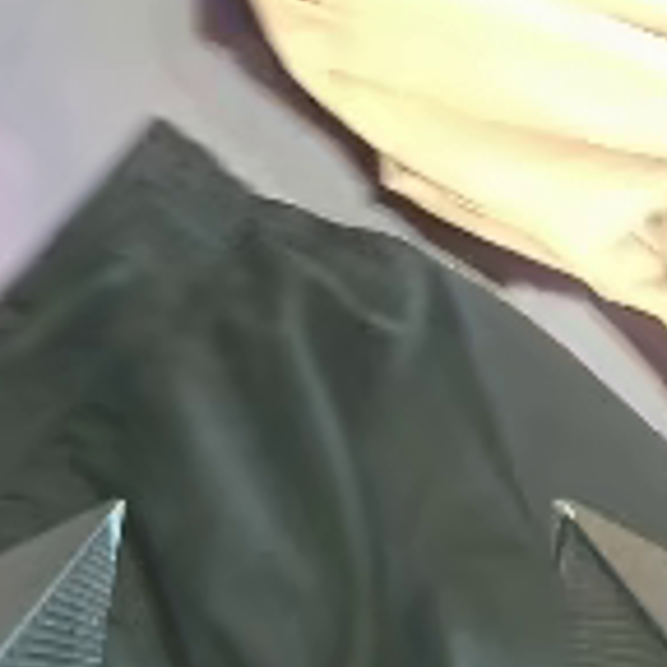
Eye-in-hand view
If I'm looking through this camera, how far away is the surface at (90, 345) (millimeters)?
That's 404 mm.
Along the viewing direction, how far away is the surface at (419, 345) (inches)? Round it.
Its depth is about 17 in.
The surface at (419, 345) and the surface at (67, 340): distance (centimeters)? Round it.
It's about 13 cm.
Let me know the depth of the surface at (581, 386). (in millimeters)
Approximately 480 mm.
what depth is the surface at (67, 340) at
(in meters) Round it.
Depth: 0.40 m.
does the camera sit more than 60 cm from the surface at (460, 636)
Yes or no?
no
